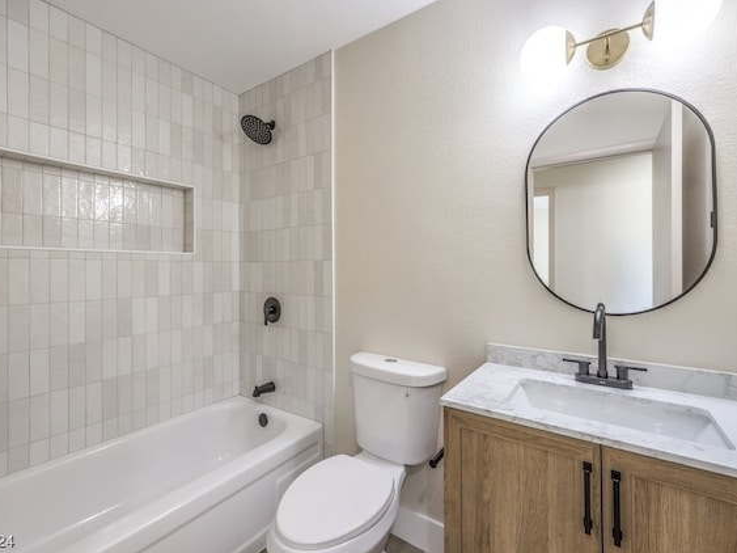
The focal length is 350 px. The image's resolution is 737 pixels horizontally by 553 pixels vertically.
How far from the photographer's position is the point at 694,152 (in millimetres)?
1132

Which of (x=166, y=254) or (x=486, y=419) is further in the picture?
(x=166, y=254)

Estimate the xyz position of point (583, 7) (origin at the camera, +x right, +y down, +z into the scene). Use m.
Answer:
(0.76, -0.95, 1.27)

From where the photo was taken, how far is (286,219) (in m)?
2.08

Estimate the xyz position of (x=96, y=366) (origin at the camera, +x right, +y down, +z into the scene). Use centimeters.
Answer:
(-134, 44, 169)

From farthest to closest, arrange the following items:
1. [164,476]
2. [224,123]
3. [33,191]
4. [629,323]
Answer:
1. [224,123]
2. [164,476]
3. [33,191]
4. [629,323]

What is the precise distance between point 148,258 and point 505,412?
1.89 m

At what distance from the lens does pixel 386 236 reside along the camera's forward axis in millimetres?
1738

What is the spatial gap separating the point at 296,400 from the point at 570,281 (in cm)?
155

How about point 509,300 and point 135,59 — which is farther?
point 135,59

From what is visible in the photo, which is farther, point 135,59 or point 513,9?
point 135,59

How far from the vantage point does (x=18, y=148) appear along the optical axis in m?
1.46

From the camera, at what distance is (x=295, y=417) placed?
6.63ft

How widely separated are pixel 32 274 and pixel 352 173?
1.53 m

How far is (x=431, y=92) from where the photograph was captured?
1602 millimetres

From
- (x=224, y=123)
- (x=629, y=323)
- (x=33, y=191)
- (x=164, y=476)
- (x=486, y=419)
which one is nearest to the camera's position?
(x=486, y=419)

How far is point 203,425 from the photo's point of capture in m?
2.08

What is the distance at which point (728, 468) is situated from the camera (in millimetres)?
722

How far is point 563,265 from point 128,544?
1.75 m

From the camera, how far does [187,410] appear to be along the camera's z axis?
6.80ft

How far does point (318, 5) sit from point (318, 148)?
2.06 ft

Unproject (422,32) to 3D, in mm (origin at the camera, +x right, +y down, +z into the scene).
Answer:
(243, -1118, 1624)

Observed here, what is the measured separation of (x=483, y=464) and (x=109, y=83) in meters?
2.34
